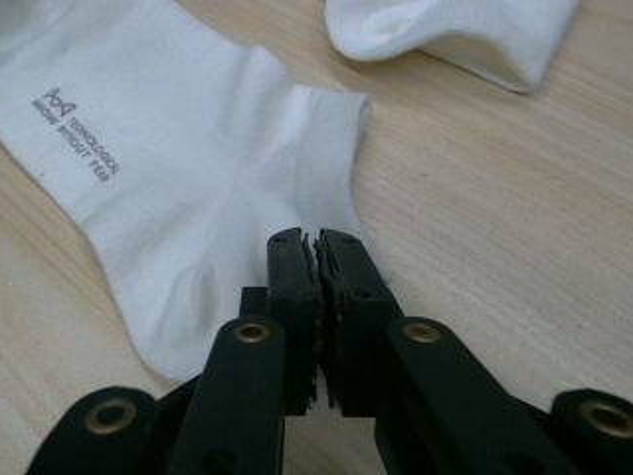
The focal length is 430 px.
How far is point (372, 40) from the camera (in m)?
0.14
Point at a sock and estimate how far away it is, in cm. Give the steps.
Position in the image: (495, 36)
Endpoints: (335, 46), (556, 46)
Size in the image = 556 - 335 = 221 px
Actual size ≈ 6.7 cm
Distance from the camera = focal length * actual size / size in the image = 430 * 6.7 / 221 = 13.0 cm
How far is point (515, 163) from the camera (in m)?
0.13
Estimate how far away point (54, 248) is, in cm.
12.7
